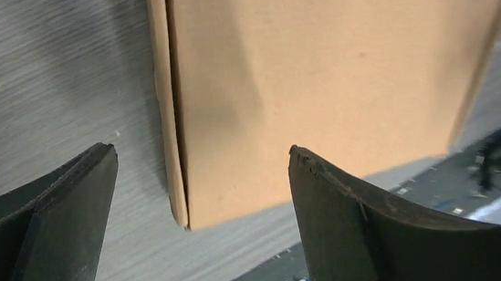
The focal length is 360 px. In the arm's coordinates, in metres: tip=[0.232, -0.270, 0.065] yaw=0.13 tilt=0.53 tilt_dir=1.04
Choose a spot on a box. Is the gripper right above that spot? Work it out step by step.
Box: at (351, 56)
Going straight down, the gripper lands at: (186, 128)
Offset right in the image ≈ 0.088 m
Offset up in the image ≈ 0.026 m
Image right, in the arm's axes = (cos(yaw), sin(yaw)) = (cos(0.13), sin(0.13)) = (0.992, 0.130)
Image up, in the arm's axes = (-sin(yaw), cos(yaw)) = (-0.130, 0.992)
Move = offset right * image right + offset up * image up = 0.088 * (0.992, 0.130) + 0.026 * (-0.130, 0.992) = (0.084, 0.037) m
Goal = tip + move = (0.232, -0.270) + (0.084, 0.037) = (0.316, -0.233) m
Distance to move = sqrt(0.084^2 + 0.037^2) = 0.092 m
Lined up (within 0.02 m)? 0.092 >= 0.02, so no
